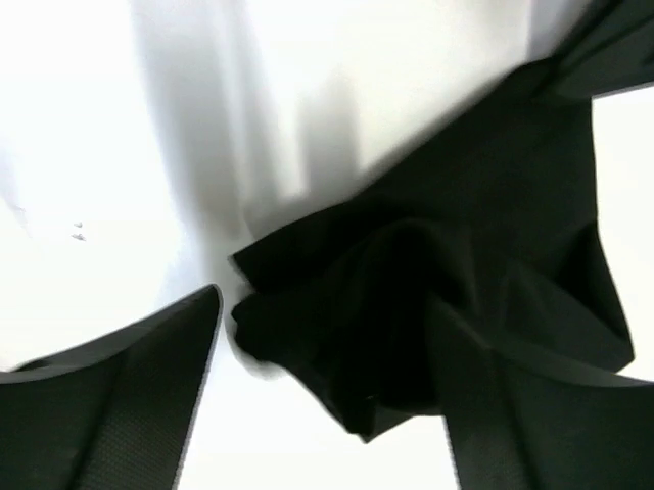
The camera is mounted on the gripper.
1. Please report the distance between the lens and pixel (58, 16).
The camera is 11.4 centimeters from pixel (58, 16).
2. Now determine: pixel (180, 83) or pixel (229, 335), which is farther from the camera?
Pixel (229, 335) is farther.
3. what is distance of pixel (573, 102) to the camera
Depth: 16.7 centimeters.
